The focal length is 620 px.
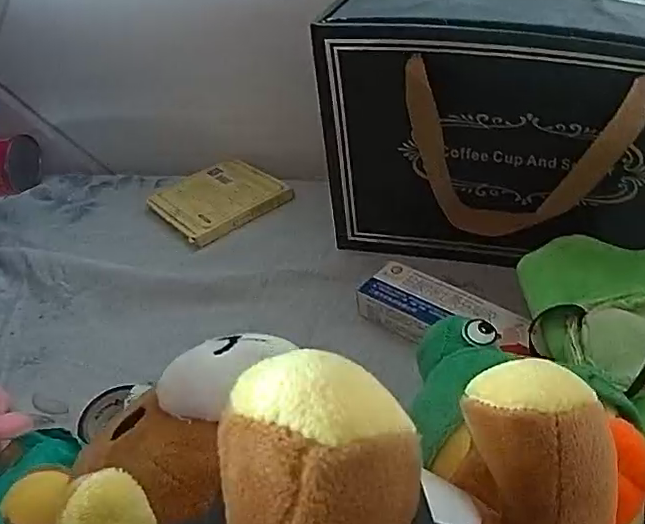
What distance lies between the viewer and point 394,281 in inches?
16.10

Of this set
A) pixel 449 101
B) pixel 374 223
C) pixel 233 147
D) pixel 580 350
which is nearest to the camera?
pixel 580 350

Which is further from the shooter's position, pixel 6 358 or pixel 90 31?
pixel 90 31

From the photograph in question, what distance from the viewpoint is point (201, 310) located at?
0.441 meters

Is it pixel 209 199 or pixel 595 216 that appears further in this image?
pixel 209 199

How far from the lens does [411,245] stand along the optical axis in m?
0.456

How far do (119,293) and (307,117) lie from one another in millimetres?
236

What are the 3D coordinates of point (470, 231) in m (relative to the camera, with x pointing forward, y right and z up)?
(0.424, 0.104, 0.022)

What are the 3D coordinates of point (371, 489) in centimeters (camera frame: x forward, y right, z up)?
(8.2, 0.7, -3.2)

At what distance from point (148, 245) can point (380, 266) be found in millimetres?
203

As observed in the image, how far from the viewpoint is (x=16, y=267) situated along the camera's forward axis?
0.511 m

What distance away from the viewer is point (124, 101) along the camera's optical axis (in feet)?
1.997

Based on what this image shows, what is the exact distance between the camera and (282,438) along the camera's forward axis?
0.275ft

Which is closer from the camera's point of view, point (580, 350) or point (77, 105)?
point (580, 350)

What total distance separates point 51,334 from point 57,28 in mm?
337

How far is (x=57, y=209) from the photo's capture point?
0.596 metres

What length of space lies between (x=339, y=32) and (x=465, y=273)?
189 mm

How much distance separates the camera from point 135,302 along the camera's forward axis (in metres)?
0.456

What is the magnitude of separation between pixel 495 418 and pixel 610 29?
30.0cm

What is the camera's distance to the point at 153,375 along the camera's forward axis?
0.394 meters

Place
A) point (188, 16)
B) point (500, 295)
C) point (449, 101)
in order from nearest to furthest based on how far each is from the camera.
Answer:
point (449, 101)
point (500, 295)
point (188, 16)

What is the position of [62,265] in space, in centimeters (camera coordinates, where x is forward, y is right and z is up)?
(48.9, -22.0, 0.0)

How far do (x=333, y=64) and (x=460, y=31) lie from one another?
3.39 inches
